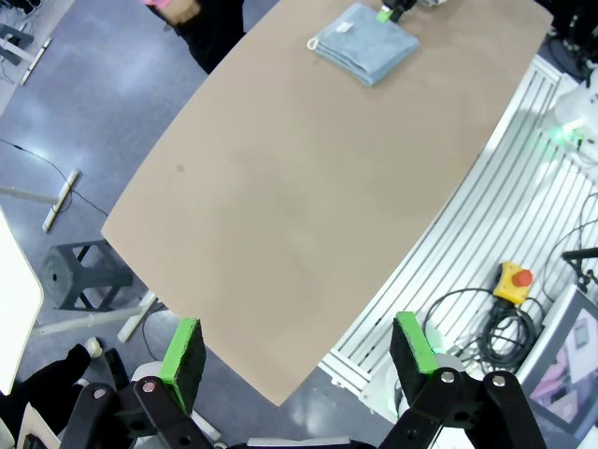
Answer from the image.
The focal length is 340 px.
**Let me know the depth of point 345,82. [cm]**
Roughly 67.4 cm

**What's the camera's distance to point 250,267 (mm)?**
Roughly 676 mm

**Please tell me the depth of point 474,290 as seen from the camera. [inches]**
Roughly 28.1 in

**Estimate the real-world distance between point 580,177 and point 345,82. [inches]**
Roughly 26.7 in

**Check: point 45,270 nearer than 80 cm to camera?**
No

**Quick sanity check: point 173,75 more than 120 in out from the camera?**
No

